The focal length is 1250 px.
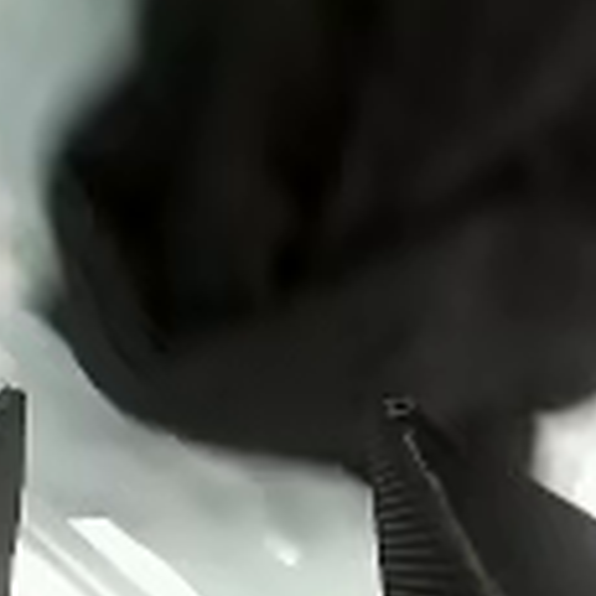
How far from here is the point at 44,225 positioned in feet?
0.986

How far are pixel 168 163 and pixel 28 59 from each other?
0.042m

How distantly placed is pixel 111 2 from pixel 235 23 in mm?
31

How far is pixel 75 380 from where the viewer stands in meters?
0.321

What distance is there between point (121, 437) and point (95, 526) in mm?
26

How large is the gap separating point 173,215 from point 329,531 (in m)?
0.146

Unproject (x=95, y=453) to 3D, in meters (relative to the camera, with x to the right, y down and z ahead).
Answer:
(-0.054, 0.042, 0.332)

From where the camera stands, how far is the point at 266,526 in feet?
1.273

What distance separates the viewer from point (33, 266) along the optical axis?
0.302 meters

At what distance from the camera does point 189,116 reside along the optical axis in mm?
304

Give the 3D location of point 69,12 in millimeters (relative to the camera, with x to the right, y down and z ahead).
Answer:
(-54, -68, 291)

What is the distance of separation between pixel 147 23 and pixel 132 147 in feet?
0.101

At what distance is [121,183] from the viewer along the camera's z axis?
302 millimetres

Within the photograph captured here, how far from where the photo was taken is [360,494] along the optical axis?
41.5 cm

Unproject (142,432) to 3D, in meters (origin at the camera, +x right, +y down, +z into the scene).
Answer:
(-0.043, 0.037, 0.341)

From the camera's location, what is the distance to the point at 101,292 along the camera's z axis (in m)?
0.309

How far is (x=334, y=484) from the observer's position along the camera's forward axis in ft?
1.328
